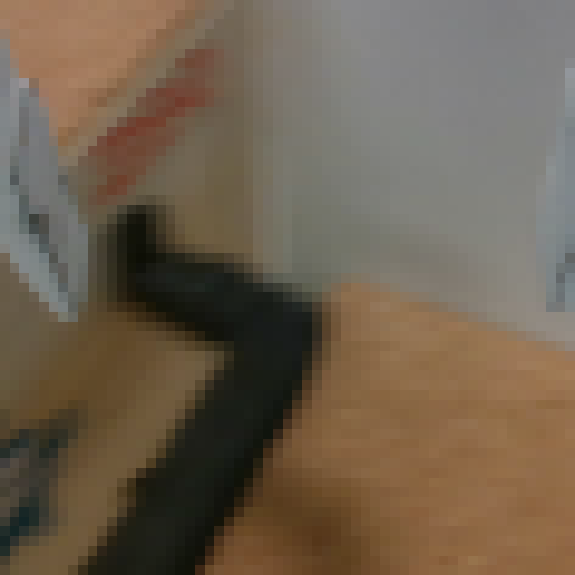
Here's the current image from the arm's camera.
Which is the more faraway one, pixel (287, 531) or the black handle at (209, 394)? Pixel (287, 531).
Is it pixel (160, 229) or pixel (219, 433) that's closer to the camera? Pixel (219, 433).
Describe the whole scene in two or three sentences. A blurry close-up shows a thick, black, bent bar-like object reaching up from the bottom edge over tan, wood-coloured surfaces. A plain grey surface fills the upper right, and reddish streaks mark a pale surface at the upper left. Pale grey pieces, probably gripper tips, poke in at the left and right edges.
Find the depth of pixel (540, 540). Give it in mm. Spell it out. Four hundred fifty-nine millimetres.
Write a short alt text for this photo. Blurry close-up of a bent black object against tan and grey surfaces.
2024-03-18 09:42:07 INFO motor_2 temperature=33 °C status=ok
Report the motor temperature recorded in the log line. 33 °C
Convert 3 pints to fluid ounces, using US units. Three US pints equal 48 US fluid ounces.
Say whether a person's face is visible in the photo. No, there isn't one.
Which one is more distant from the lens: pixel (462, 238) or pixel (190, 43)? Pixel (462, 238).
